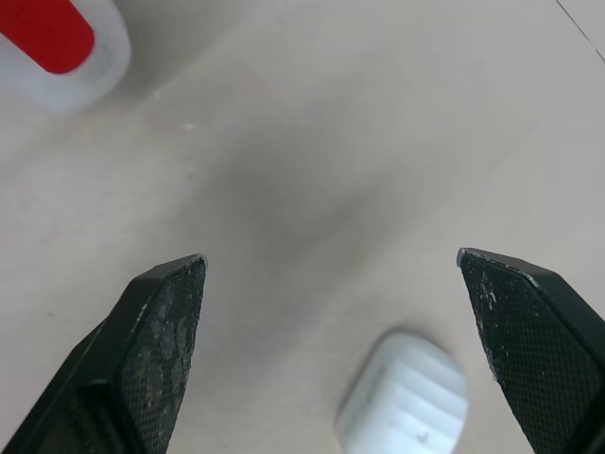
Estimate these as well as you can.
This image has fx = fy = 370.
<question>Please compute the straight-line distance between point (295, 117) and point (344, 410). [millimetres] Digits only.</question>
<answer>139</answer>
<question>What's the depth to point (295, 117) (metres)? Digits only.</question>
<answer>0.180</answer>
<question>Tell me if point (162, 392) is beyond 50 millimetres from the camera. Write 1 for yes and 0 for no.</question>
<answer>1</answer>
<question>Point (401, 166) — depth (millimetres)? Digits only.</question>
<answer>183</answer>
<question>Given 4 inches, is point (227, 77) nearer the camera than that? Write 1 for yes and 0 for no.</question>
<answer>0</answer>
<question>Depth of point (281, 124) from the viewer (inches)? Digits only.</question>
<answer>7.0</answer>
